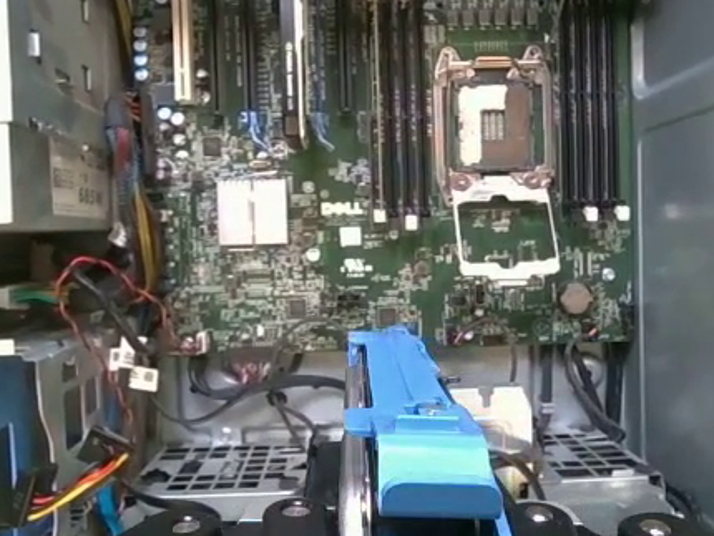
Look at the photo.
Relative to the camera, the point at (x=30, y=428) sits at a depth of 347 millimeters.
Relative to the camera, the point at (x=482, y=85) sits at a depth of 439 millimeters.
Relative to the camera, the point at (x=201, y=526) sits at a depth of 104 millimeters.
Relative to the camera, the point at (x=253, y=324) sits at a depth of 440 millimeters.
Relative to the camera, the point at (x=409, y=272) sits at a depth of 443 millimeters.
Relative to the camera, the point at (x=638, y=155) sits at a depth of 442 millimeters.
